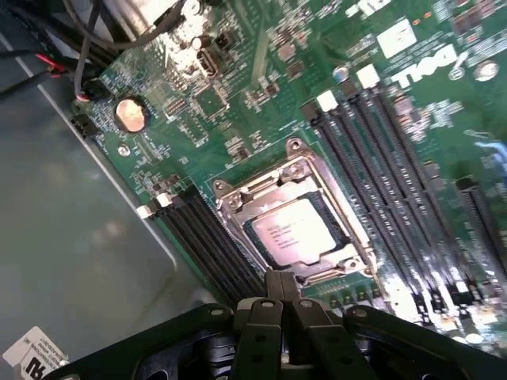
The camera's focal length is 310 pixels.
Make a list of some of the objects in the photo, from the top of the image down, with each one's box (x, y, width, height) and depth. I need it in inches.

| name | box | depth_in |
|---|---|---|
| green motherboard | [74, 0, 433, 353] | 5.9 |
| black RAM slot | [372, 90, 98, 186] | 6.2 |
| black RAM slot | [351, 97, 102, 187] | 6.9 |
| black RAM slot | [329, 106, 108, 185] | 6.4 |
| black RAM slot | [311, 115, 110, 179] | 6.4 |
| silver CPU processor | [213, 138, 162, 147] | 7.3 |
| black RAM slot | [456, 177, 51, 99] | 6.3 |
| black RAM slot | [160, 187, 104, 118] | 8.5 |

